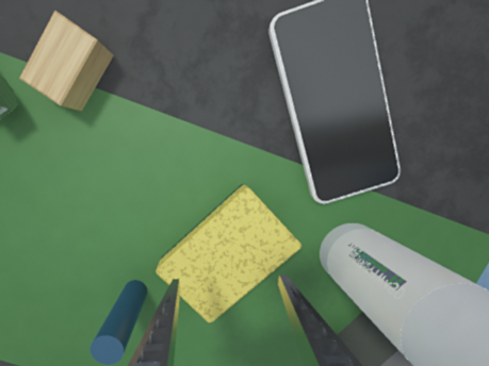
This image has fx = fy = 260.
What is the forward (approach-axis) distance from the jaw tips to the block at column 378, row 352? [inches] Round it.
1 in.
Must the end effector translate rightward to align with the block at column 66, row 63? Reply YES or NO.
NO.
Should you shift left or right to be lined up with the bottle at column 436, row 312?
Right.
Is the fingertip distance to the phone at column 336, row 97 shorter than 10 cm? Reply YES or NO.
NO.
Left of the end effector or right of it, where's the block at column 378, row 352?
Right.
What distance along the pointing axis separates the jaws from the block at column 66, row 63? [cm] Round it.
8 cm.
